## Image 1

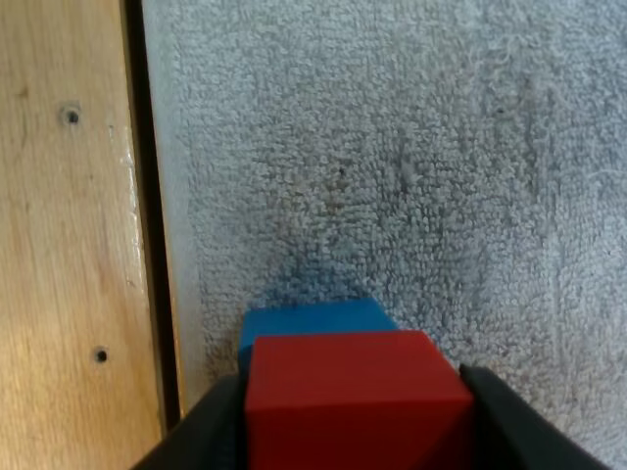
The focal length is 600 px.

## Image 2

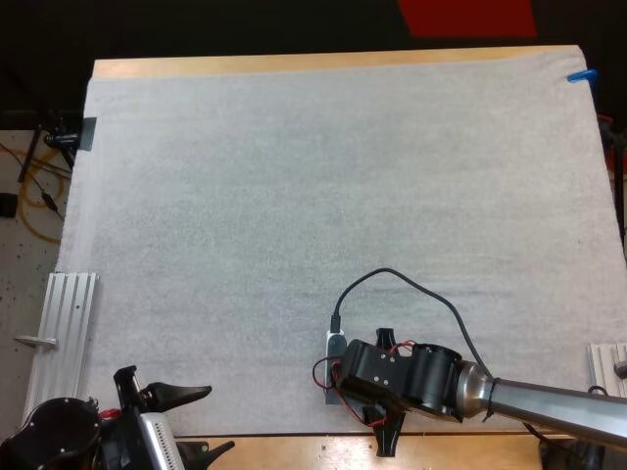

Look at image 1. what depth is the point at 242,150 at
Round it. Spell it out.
sixteen centimetres
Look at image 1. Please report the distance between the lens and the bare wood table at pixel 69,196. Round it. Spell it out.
fifteen centimetres
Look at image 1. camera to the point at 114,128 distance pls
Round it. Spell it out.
fifteen centimetres
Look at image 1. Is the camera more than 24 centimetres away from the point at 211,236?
no
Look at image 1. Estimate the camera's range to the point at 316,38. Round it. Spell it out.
sixteen centimetres
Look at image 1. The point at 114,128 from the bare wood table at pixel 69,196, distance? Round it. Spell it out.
two centimetres
